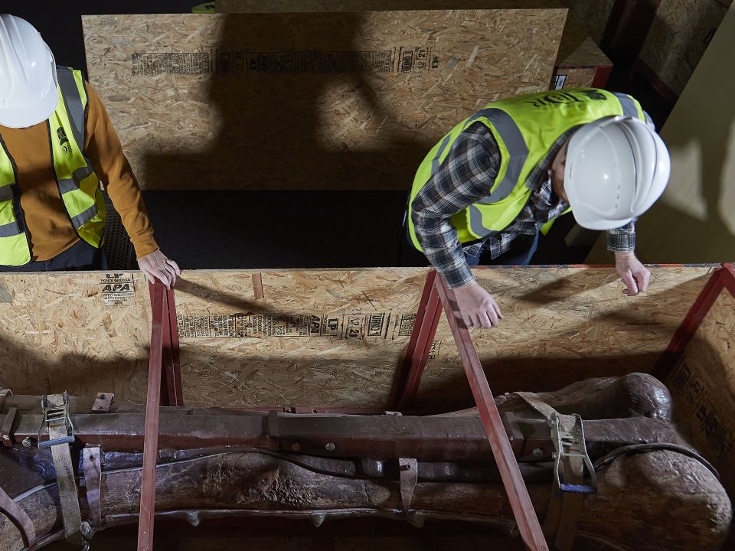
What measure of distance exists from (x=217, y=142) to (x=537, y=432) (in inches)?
125

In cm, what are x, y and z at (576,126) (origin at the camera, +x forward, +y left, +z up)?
(216, -73, 52)

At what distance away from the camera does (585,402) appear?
273 cm

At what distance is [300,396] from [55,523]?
1303 mm

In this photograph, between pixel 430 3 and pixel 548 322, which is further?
pixel 430 3

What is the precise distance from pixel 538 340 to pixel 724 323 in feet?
2.59

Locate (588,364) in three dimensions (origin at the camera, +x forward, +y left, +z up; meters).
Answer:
(3.15, -1.13, -0.46)

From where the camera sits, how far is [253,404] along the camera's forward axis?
3141mm

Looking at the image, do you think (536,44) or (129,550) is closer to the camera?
(129,550)

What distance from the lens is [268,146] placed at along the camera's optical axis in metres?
4.54

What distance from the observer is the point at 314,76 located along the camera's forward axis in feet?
13.7

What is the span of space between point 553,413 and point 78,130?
2.14 m

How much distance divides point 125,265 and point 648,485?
8.46ft

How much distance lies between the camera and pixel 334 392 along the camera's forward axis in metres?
3.15

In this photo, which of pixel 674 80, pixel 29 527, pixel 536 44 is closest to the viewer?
pixel 29 527

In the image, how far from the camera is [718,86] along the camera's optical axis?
348 cm

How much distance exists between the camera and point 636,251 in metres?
4.19

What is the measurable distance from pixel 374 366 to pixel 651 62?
16.0 feet

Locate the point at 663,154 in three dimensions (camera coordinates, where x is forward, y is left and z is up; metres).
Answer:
(2.05, -0.98, 0.40)

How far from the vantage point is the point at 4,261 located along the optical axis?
248 cm

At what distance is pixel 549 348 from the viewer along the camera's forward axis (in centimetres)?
304

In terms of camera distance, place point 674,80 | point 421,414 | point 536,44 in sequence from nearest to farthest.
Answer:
point 421,414
point 536,44
point 674,80
